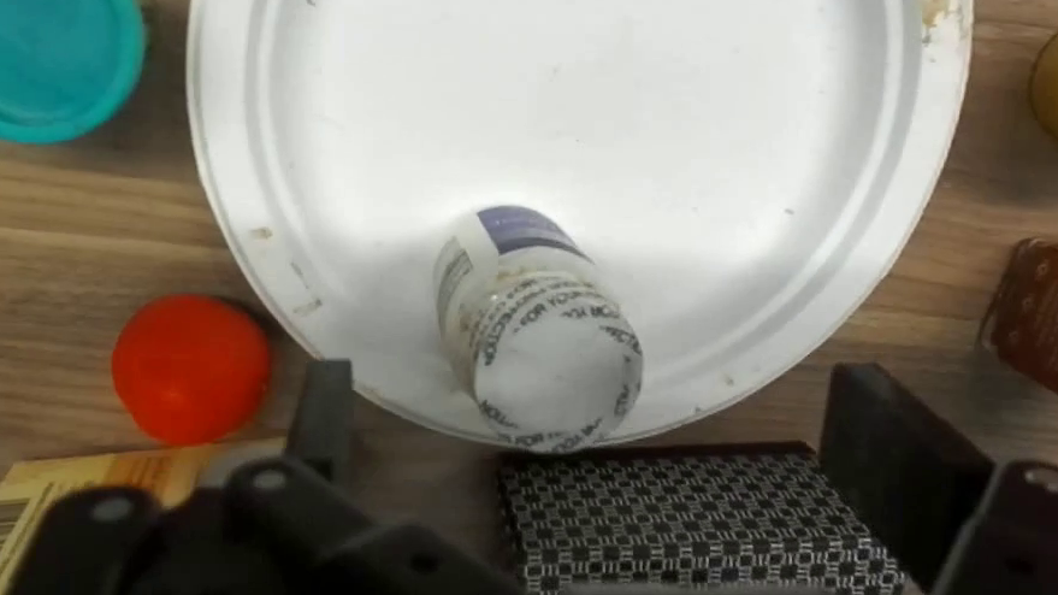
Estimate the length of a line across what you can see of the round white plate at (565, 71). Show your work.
Actual span ≈ 21.8 cm
Edge pixels: (193, 142), (950, 142)
Span in pixels = 950 - 193 = 757 px
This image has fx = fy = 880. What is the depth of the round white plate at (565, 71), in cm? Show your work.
Depth = focal length × actual span / span in pixels = 880 × 21.8 / 757 = 25.3 cm
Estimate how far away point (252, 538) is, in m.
0.107
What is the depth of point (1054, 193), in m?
0.285
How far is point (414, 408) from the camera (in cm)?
27.1
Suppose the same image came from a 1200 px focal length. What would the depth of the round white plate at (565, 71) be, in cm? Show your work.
Depth = focal length × actual span / span in pixels = 1200 × 21.8 / 757 = 34.6 cm
